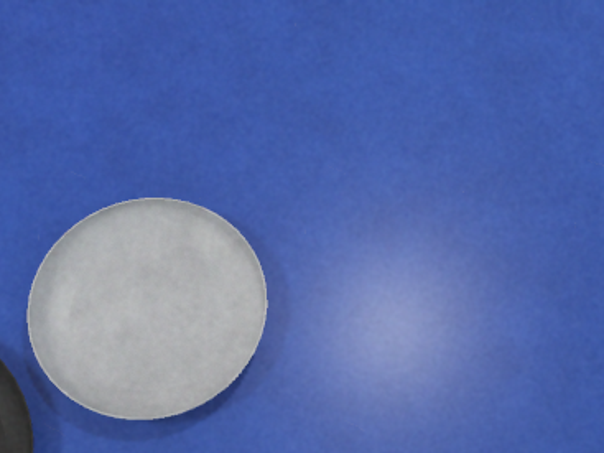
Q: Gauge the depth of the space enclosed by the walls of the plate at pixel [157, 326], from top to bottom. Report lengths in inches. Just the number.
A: 1
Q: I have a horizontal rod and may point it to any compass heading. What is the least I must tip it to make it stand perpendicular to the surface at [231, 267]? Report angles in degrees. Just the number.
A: 67
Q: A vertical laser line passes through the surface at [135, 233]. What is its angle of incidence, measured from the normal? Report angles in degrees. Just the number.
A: 21
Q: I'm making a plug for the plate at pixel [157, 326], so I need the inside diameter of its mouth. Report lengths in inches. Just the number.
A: 8
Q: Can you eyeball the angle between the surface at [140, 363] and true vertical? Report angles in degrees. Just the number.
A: 90
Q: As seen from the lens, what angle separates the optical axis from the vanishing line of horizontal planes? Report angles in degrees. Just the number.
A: 61
